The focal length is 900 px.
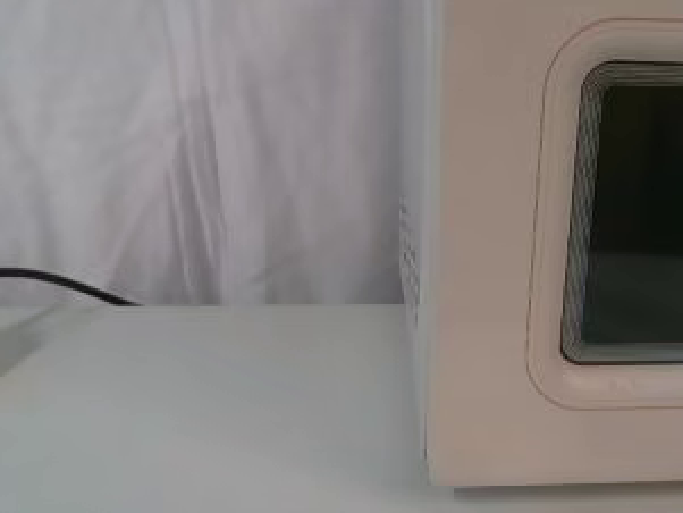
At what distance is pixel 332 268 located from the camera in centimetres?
70.6

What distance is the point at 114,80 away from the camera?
2.178ft

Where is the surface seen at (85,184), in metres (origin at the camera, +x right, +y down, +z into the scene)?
(-0.184, -0.051, 0.687)

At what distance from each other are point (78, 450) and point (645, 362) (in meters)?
0.278

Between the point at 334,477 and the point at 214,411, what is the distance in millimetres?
97

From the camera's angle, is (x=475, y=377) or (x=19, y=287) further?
(x=19, y=287)

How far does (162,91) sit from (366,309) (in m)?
0.212

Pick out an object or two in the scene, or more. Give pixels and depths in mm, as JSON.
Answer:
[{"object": "white cloth backdrop", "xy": [71, 55], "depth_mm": 659}]

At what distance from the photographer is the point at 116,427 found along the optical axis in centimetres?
48.0

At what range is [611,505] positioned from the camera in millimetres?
391

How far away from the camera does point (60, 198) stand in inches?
27.19

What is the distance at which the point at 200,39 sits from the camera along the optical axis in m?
0.653

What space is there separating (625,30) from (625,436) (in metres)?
0.173

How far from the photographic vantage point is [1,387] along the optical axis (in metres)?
0.531

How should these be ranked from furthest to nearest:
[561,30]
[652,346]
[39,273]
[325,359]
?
[39,273]
[325,359]
[652,346]
[561,30]

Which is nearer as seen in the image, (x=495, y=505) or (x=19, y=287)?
(x=495, y=505)

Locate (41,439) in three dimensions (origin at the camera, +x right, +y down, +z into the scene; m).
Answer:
(-0.150, 0.093, 0.472)

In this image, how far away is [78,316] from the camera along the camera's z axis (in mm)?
631
